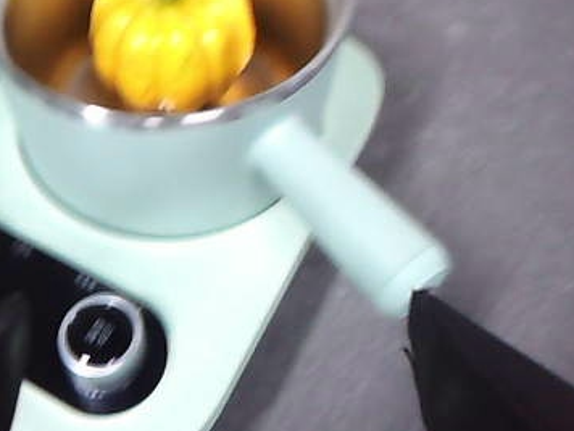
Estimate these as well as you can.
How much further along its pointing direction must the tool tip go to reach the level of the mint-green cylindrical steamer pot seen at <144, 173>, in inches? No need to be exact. 6
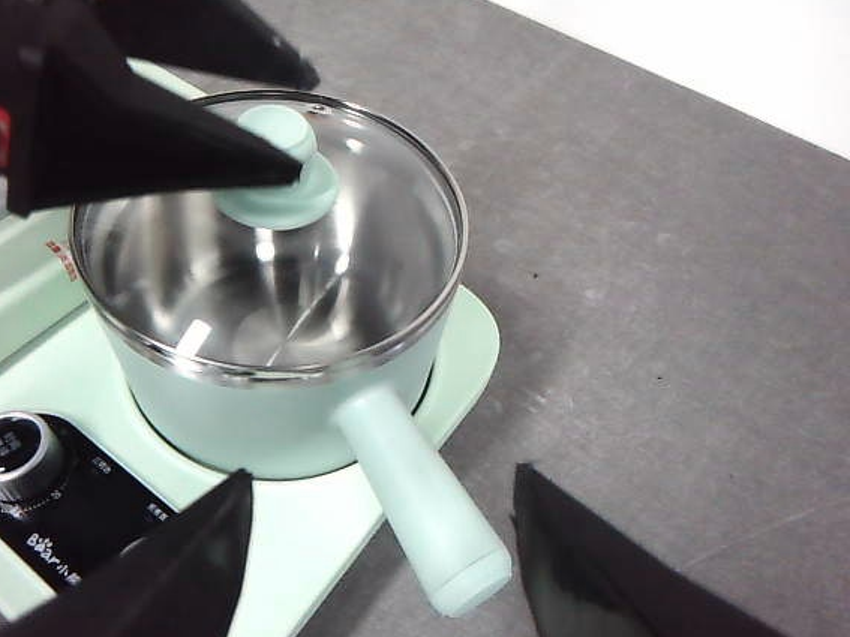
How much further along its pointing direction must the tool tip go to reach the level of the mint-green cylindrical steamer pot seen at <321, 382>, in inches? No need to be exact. 4
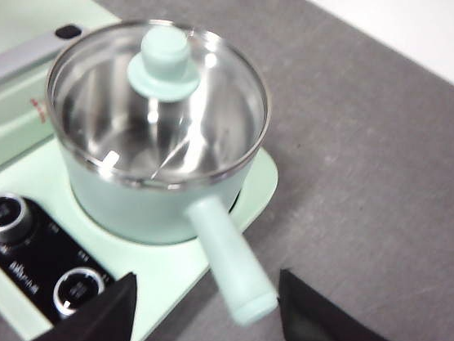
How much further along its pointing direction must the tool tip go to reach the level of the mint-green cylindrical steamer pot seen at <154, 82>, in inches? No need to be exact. 6
